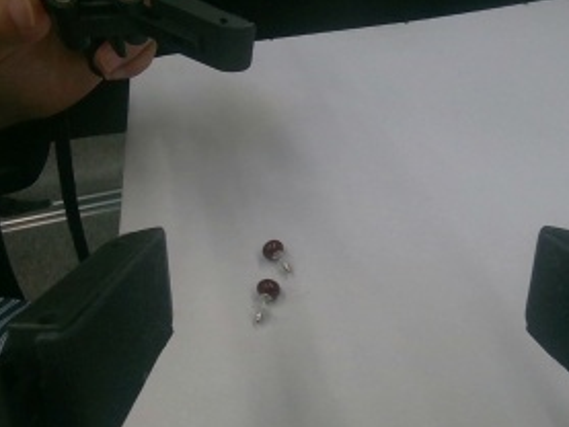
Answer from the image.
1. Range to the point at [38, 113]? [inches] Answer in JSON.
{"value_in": 11}
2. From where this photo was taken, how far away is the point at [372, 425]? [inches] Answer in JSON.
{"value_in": 7}
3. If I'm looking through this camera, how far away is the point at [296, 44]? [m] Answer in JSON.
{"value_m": 0.40}
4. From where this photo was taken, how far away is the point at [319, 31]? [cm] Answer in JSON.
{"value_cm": 45}
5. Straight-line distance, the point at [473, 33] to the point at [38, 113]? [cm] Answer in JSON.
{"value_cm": 36}
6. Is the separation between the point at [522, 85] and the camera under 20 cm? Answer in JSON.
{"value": false}
